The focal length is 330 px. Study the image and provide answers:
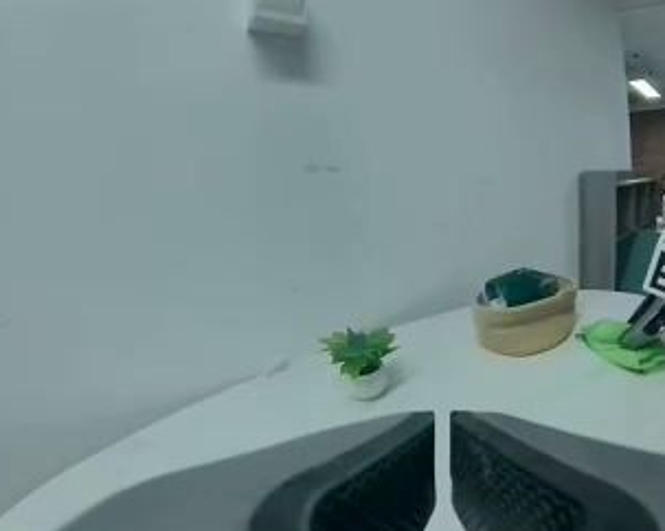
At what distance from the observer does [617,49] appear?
1.15 meters

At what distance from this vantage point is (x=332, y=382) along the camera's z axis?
0.51 meters

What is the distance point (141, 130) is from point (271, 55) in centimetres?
23.1

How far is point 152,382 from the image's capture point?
0.49 m

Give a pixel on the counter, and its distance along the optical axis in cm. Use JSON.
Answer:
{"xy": [279, 420], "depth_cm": 44.2}

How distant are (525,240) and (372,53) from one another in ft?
2.25

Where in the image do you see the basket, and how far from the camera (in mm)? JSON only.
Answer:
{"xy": [525, 314], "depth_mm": 436}

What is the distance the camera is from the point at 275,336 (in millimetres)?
573

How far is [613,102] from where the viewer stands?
114.5 cm

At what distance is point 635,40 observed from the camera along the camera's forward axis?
2202 millimetres

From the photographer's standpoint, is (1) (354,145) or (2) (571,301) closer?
(2) (571,301)

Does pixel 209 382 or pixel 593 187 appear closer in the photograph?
pixel 209 382

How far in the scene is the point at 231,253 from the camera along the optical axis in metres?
0.53

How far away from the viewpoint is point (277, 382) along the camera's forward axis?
0.54 metres

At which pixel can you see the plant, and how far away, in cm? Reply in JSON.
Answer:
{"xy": [361, 356], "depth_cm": 43.2}

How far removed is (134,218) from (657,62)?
5.49 m

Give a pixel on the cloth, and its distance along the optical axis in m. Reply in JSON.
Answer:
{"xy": [650, 360], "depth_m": 0.317}

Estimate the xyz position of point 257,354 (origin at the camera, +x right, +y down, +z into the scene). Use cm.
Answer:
(-12.6, 14.7, 56.2)

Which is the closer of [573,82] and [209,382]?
[209,382]

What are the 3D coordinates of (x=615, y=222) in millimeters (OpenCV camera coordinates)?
(1009, -148, 897)

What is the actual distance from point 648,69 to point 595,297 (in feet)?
16.54
